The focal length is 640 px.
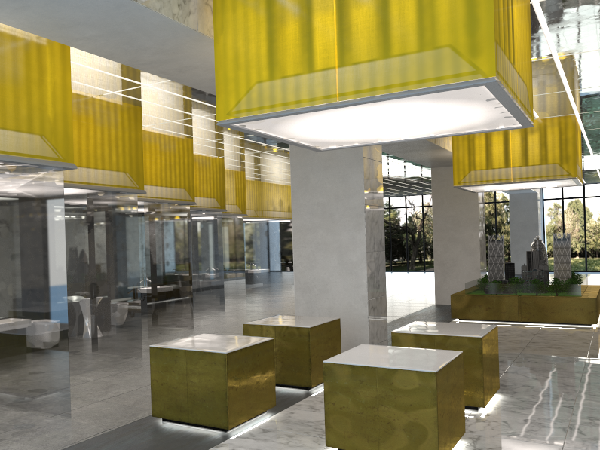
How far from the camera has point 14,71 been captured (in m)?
8.39

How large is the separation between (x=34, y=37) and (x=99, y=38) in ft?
4.62

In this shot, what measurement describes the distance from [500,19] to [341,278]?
7.89 m

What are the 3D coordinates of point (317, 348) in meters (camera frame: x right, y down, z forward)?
(0.28, 2.19, 11.82)

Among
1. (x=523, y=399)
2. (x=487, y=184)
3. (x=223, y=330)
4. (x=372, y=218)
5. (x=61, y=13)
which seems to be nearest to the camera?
(x=61, y=13)

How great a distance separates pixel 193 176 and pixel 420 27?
43.8ft

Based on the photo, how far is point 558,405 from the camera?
11.2 meters

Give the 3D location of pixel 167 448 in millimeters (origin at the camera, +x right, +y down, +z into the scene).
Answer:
(-1663, 2890, 8090)

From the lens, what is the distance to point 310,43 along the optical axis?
7719 millimetres

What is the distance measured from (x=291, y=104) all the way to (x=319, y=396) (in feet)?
18.2

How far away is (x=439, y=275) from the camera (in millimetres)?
27663

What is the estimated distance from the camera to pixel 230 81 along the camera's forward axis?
8.10 m

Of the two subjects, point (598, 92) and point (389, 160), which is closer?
point (598, 92)

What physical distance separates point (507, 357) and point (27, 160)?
11.3m

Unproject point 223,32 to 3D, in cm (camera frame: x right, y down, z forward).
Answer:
(-94, -239, 814)

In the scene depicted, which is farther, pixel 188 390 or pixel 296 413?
pixel 296 413

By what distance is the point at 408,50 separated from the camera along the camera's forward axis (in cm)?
732

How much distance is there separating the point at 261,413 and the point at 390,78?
5.11 m

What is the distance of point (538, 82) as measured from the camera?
52.0 ft

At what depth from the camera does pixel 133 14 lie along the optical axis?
7.43m

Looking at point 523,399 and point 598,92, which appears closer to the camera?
point 523,399

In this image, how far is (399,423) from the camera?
7911mm

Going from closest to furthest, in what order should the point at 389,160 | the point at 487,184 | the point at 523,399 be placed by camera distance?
the point at 523,399, the point at 487,184, the point at 389,160
